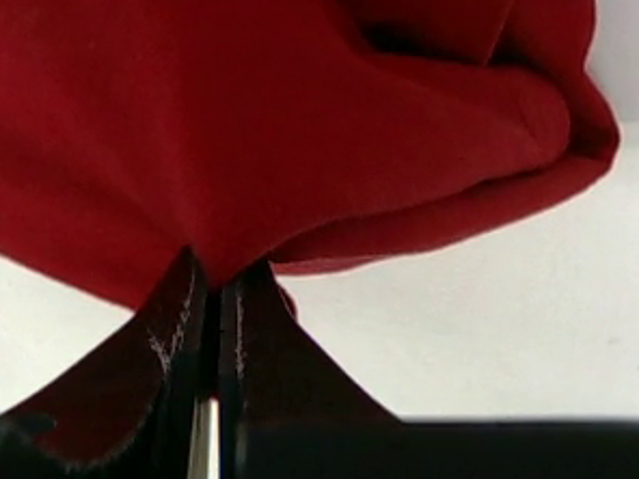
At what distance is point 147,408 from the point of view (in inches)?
3.11

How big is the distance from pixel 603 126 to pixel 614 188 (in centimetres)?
3.4

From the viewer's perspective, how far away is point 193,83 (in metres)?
0.149

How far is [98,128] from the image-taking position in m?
0.162

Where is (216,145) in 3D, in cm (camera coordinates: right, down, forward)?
(-1.7, -1.6, 14.3)

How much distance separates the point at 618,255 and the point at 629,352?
1.55 inches

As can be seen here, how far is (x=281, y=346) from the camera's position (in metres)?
0.098

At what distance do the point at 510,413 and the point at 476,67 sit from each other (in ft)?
0.531

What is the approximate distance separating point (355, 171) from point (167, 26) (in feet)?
0.146

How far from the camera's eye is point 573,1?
0.206 m

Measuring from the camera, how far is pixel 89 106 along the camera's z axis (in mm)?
163

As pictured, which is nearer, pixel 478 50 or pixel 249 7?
pixel 249 7

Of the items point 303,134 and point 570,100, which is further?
point 570,100

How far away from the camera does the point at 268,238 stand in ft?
0.439

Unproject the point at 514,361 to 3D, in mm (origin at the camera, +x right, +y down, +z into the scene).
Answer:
(68, 42, 310)

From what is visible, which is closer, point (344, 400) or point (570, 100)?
point (344, 400)

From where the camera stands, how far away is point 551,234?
0.273m
